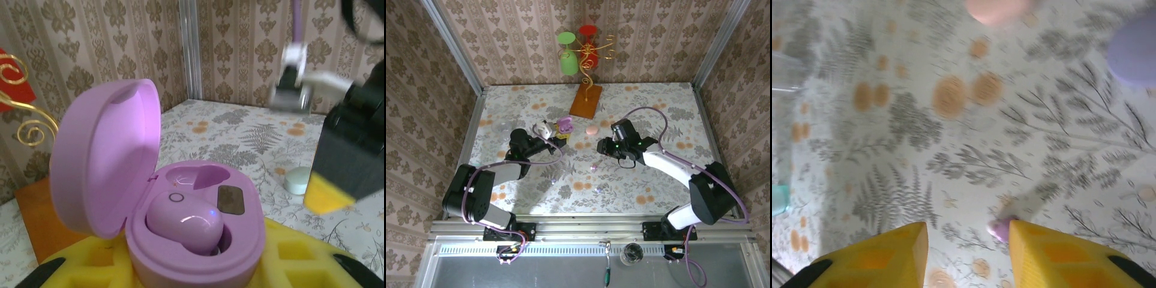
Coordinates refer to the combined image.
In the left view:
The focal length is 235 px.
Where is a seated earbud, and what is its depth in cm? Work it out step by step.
Location: (183, 225)
Endpoints: (151, 203), (220, 237)
Span in the image = sqrt((220 - 151)^2 + (237 - 203)^2) = 77 px
Actual span: about 2.0 cm
Depth = focal length * actual span / span in the image = 235 * 2.0 / 77 = 6.1 cm
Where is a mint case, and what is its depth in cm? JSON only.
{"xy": [297, 180], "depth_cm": 37.1}
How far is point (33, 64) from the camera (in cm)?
43.0
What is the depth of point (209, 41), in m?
0.78
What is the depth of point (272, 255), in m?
0.06
